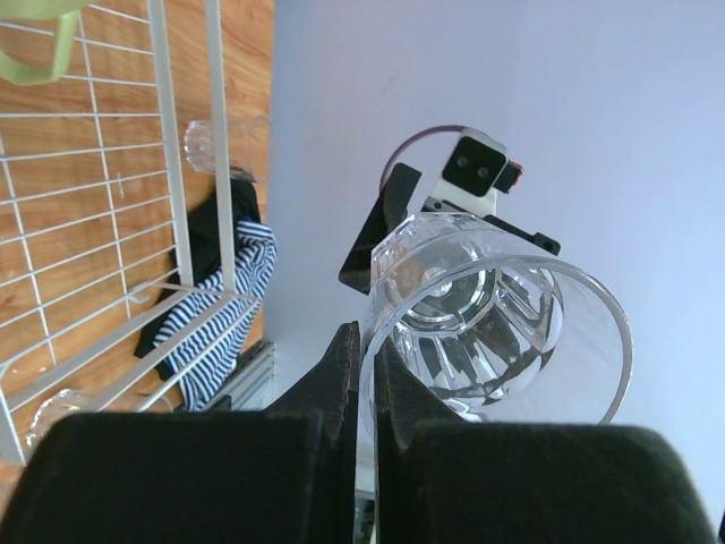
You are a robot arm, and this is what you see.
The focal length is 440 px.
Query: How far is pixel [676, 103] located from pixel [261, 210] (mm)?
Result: About 725 mm, straight-line.
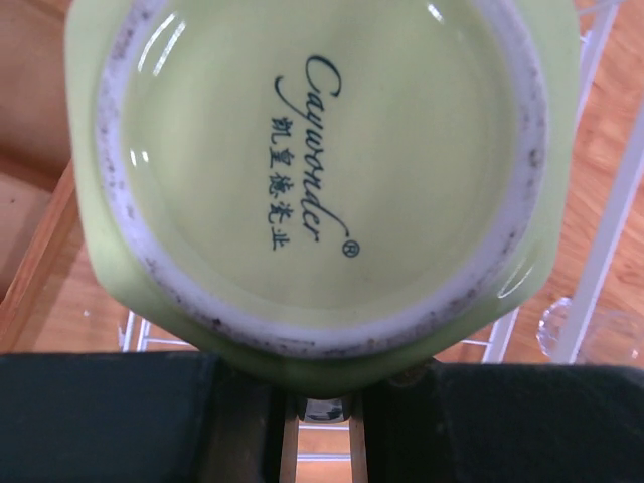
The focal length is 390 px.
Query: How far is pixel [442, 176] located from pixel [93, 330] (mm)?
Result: About 266 mm, straight-line.
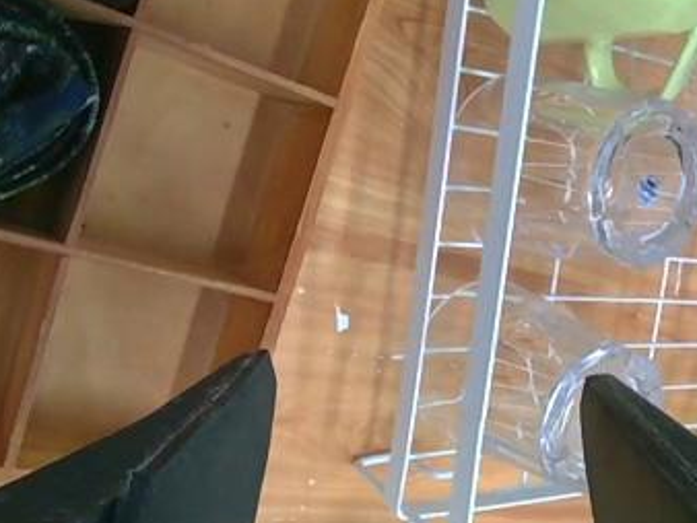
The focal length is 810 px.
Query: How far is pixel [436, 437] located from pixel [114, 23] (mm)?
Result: About 274 mm, straight-line.
